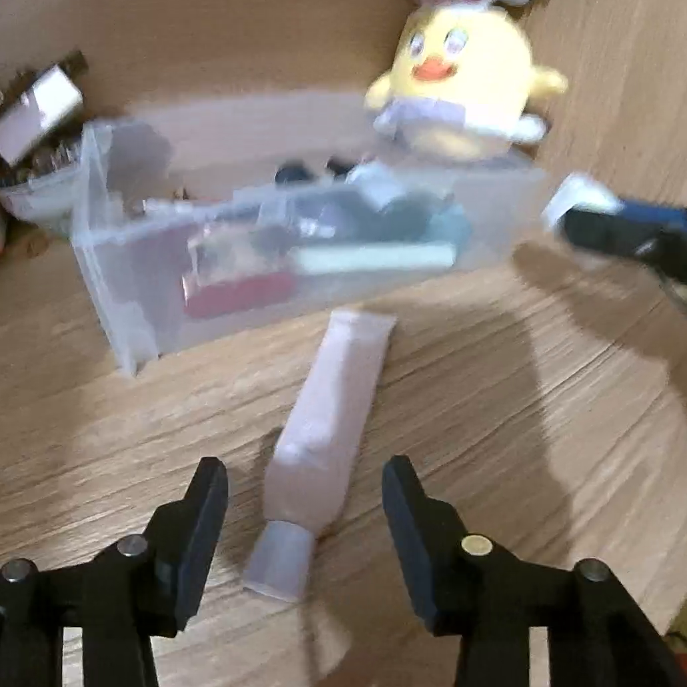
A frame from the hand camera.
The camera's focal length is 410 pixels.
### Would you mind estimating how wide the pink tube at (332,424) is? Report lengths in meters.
My estimate is 0.032 m.

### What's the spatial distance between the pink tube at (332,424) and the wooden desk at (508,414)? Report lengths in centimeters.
8.7 cm or so.

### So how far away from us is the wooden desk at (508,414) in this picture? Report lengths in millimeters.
Depth: 179 mm.

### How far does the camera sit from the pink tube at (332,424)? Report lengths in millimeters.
Approximately 165 mm.

